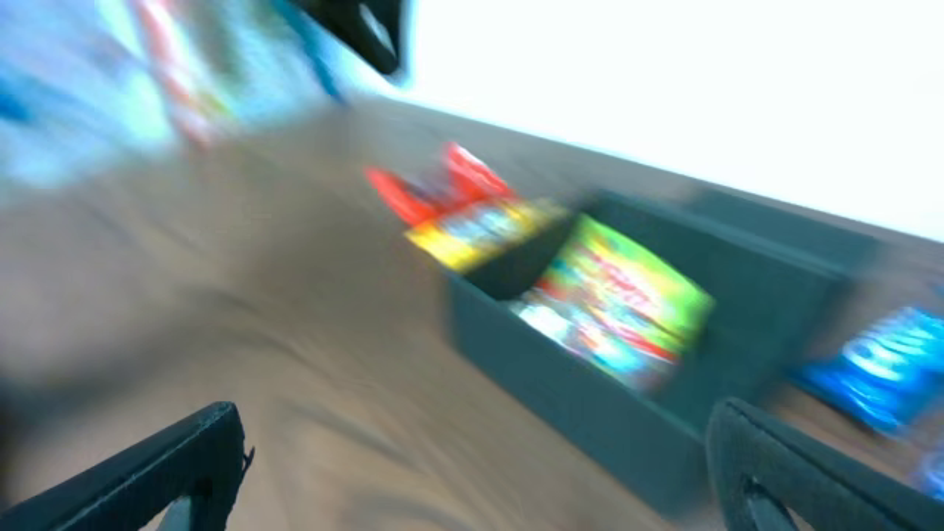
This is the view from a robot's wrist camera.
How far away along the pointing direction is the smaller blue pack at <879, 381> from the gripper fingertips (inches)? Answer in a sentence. The gripper's remaining advance to be level with the smaller blue pack at <879, 381> is 6.7 in.
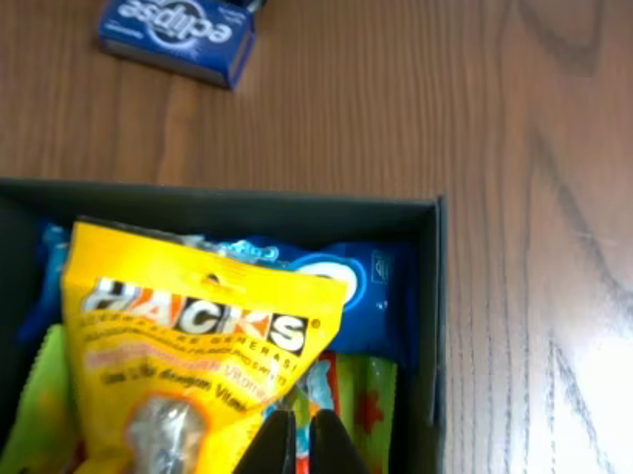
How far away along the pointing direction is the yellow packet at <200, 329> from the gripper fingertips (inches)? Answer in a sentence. The gripper's remaining advance to be level with the yellow packet at <200, 329> is 3.7 in.
